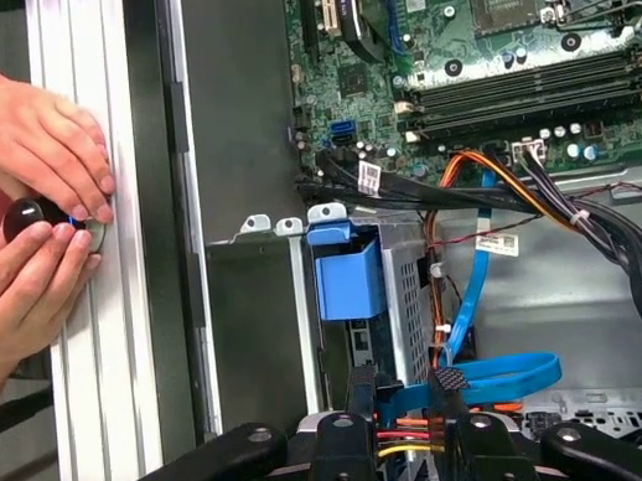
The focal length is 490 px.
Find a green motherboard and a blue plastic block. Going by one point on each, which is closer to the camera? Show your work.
Green motherboard: at (475, 52), depth ≈ 32.8 cm
Blue plastic block: at (351, 288), depth ≈ 20.0 cm
Depths: 20.0 < 32.8
Answer: blue plastic block
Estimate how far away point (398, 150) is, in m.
0.341
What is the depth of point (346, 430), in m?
0.110
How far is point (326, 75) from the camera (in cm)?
36.1
